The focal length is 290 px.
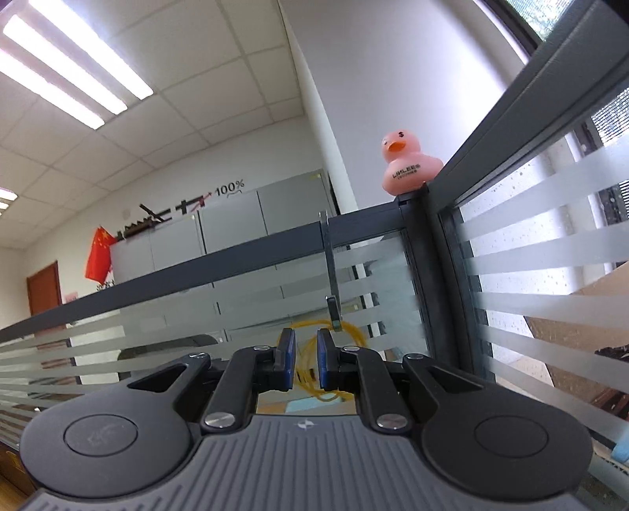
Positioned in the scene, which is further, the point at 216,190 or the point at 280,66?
the point at 216,190

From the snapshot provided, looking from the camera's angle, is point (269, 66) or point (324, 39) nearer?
point (324, 39)

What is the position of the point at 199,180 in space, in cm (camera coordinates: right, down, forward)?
(-99.3, -77.4, 250.7)

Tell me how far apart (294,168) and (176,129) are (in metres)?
1.071

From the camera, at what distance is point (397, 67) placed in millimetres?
859

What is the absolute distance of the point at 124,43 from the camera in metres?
1.074

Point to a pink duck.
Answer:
(407, 164)

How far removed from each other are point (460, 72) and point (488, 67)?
0.162m

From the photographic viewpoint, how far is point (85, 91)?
125.0 centimetres

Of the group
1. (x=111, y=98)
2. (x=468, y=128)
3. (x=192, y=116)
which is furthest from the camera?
(x=192, y=116)

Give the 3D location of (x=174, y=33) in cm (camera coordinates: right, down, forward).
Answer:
(-76.2, -131.8, 115.8)

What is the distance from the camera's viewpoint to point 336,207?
73.30 inches

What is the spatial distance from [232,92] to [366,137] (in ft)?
5.079

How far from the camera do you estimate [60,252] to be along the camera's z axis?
9.035 ft

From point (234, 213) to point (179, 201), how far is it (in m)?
0.927

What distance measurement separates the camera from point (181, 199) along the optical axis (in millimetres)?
2523

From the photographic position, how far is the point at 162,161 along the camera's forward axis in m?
2.484

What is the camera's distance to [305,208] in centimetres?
188.5
